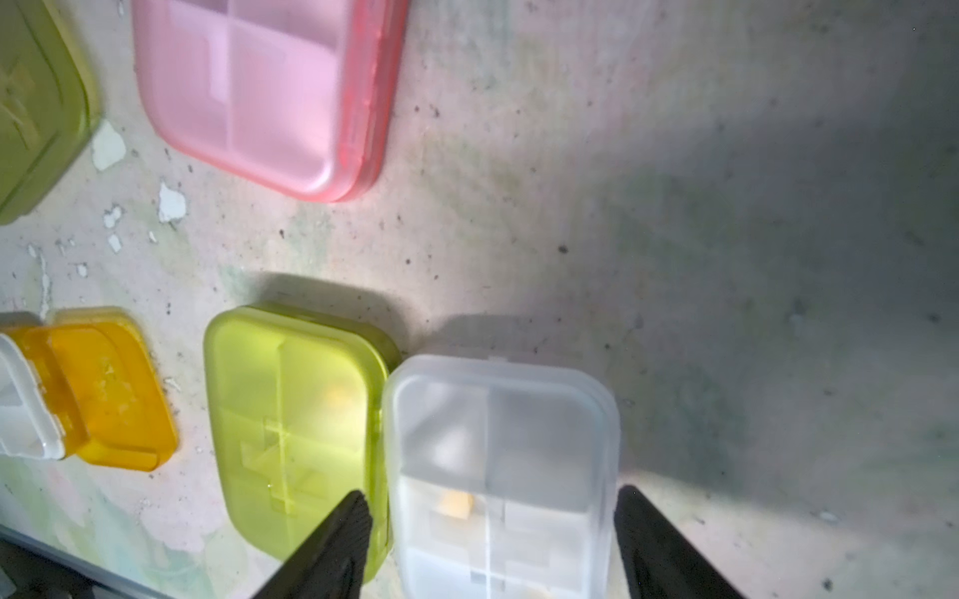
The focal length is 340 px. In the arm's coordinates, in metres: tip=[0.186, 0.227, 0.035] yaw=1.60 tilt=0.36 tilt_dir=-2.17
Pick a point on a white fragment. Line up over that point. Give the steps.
White fragment: pixel (108, 142)
Spot straight below the gripper: (488, 491)
Offset right in the picture ≈ -0.161 m
Offset up in the picture ≈ 0.098 m
Picture right, in the arm's axes = (cos(yaw), sin(yaw)) = (cos(1.60), sin(1.60)) = (-0.029, 1.000)
Picture up, in the arm's axes = (-sin(yaw), cos(yaw)) = (-1.000, -0.029)
Move = offset right · picture right + offset up · picture up = -0.161 · (-0.029, 1.000) + 0.098 · (-1.000, -0.029) = (-0.093, -0.164) m
Goal = tip + move = (0.186, 0.227) + (-0.093, -0.164) = (0.093, 0.063) m
Length of the move = √((-0.093)² + (-0.164)²) = 0.189 m
Lined up before the move (within 0.02 m)? 0.189 ≥ 0.02, so no
